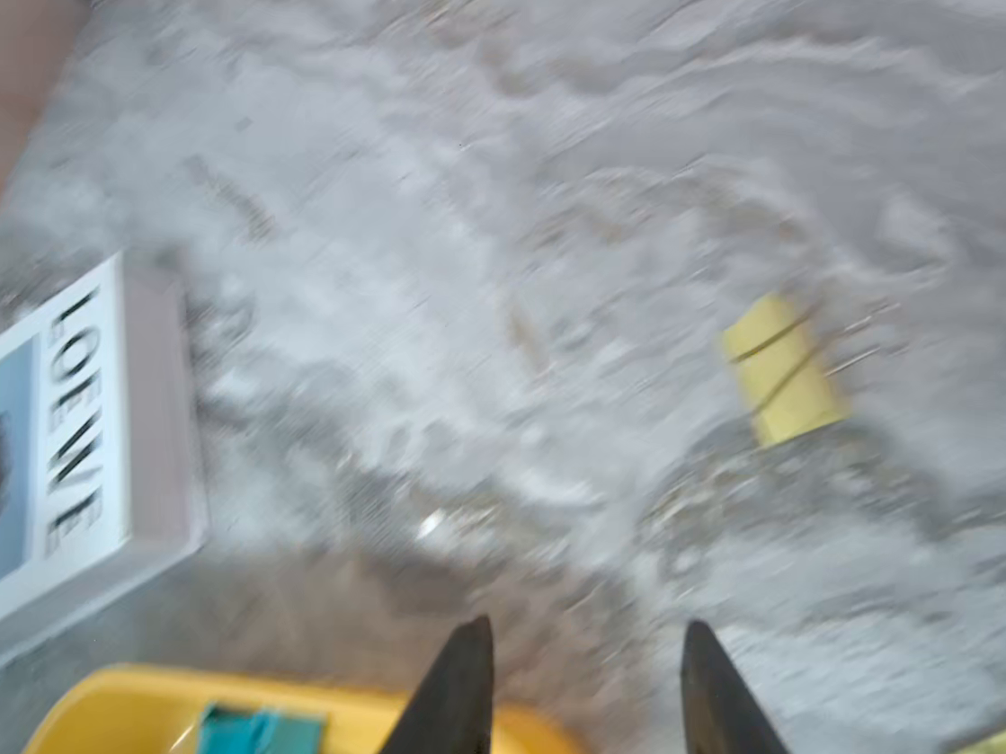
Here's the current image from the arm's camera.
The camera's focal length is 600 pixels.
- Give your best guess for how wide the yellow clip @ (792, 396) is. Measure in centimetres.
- Approximately 4 cm.
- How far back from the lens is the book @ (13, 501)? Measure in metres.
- Looks like 0.33 m.
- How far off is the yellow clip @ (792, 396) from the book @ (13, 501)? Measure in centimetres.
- Around 42 cm, point to point.
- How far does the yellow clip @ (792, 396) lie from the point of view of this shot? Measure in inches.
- I'd say 10 in.
